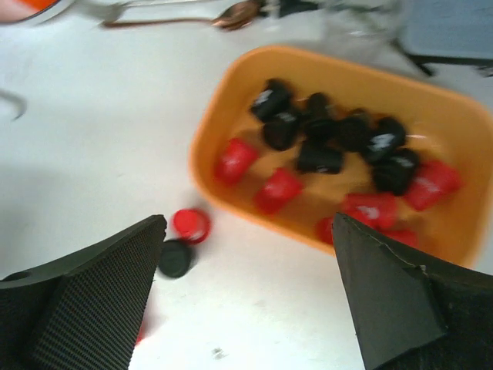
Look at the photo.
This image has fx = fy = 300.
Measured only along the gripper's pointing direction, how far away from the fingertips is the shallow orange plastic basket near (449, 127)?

5.4 inches more.

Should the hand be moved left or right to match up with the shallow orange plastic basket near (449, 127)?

Right!

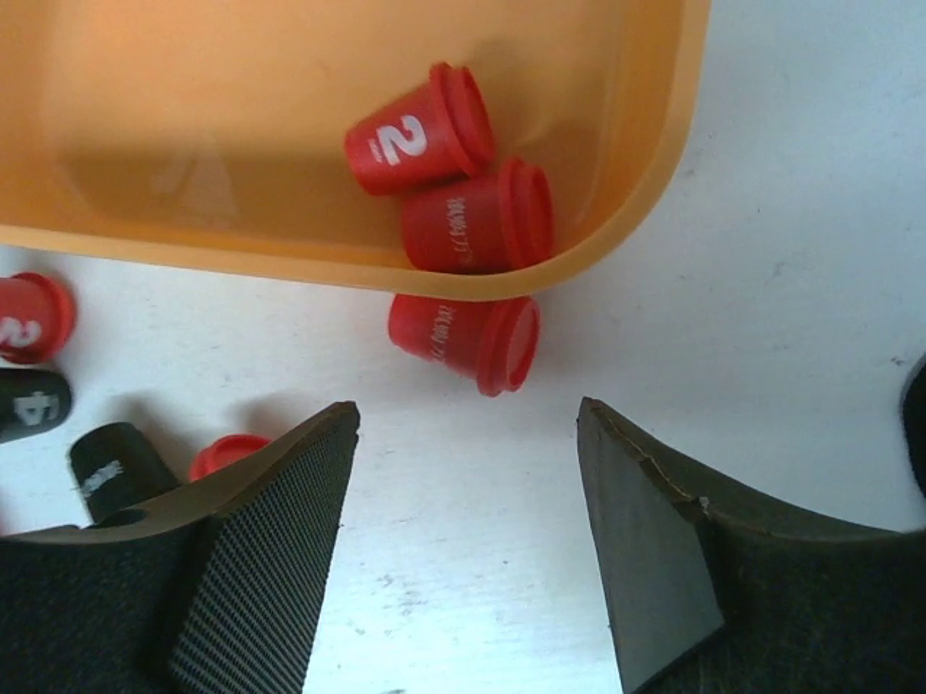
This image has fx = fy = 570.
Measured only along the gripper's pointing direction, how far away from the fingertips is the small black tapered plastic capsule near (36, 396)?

1.5 inches more.

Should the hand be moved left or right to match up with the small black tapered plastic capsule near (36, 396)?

Left!

